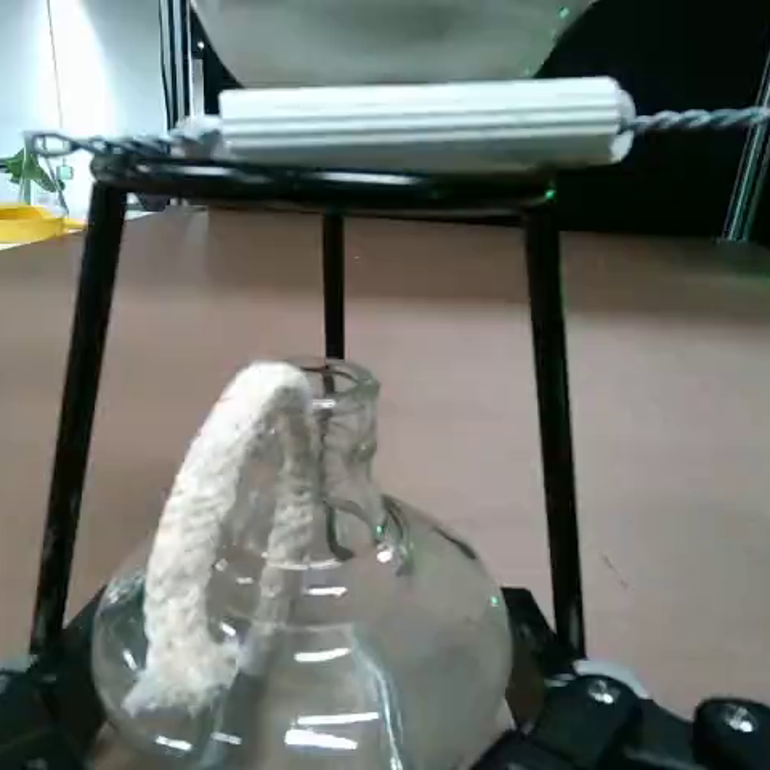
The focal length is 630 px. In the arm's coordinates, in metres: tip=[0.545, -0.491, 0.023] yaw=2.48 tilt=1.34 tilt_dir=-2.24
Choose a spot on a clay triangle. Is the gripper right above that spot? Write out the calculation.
Clay triangle: pixel (408, 122)
Spot straight below the gripper: (321, 595)
Error right in the image ≈ 0.014 m
Error up in the image ≈ -0.029 m (measured parallel to the ground, though from here the point appears above the landing spot)
Image right, in the arm's axes = (cos(yaw), sin(yaw)) = (cos(2.48), sin(2.48)) = (-0.789, 0.614)
Image up, in the arm's axes = (-sin(yaw), cos(yaw)) = (-0.614, -0.789)
Move = error right × image right + error up × image up = 0.014 × (-0.789, 0.614) + (-0.029) × (-0.614, -0.789) = (0.007, 0.031) m
Goal = tip + move = (0.545, -0.491) + (0.007, 0.031) = (0.552, -0.460) m
Distance to move = √(0.007² + 0.031²) = 0.032 m
Lined up (within 0.02 m)? 0.032 ≥ 0.02, so no
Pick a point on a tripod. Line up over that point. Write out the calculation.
Tripod: pixel (334, 289)
Spot straight below the gripper: (321, 595)
Error right in the image ≈ -0.001 m
Error up in the image ≈ 0.073 m
Image right, in the arm's axes = (cos(yaw), sin(yaw)) = (cos(2.48), sin(2.48)) = (-0.789, 0.614)
Image up, in the arm's axes = (-sin(yaw), cos(yaw)) = (-0.614, -0.789)
Move = error right × image right + error up × image up = -0.001 × (-0.789, 0.614) + 0.073 × (-0.614, -0.789) = (-0.044, -0.058) m
Goal = tip + move = (0.545, -0.491) + (-0.044, -0.058) = (0.501, -0.549) m
Distance to move = √((-0.044)² + (-0.058)²) = 0.073 m
Lined up before the move (within 0.02 m)? 0.073 ≥ 0.02, so no
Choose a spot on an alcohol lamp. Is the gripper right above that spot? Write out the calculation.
Alcohol lamp: pixel (303, 626)
Spot straight below the gripper: (321, 595)
Error right in the image ≈ -0.001 m
Error up in the image ≈ -0.030 m
Image right, in the arm's axes = (cos(yaw), sin(yaw)) = (cos(2.48), sin(2.48)) = (-0.789, 0.614)
Image up, in the arm's axes = (-sin(yaw), cos(yaw)) = (-0.614, -0.789)
Move = error right × image right + error up × image up = -0.001 × (-0.789, 0.614) + (-0.030) × (-0.614, -0.789) = (0.019, 0.023) m
Goal = tip + move = (0.545, -0.491) + (0.019, 0.023) = (0.564, -0.468) m
Distance to move = √(0.019² + 0.023²) = 0.030 m
Lined up (within 0.02 m)? 0.030 ≥ 0.02, so no
